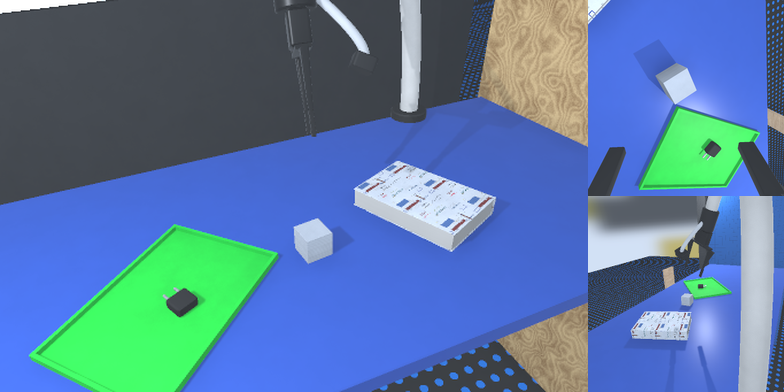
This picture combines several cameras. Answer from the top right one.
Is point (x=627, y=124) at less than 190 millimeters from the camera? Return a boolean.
false
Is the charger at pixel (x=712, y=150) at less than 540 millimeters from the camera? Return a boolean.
true
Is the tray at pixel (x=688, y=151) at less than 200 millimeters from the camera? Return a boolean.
false
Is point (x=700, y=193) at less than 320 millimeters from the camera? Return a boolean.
false
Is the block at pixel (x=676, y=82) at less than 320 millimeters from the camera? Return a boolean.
true
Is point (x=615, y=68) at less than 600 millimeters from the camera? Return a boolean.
true
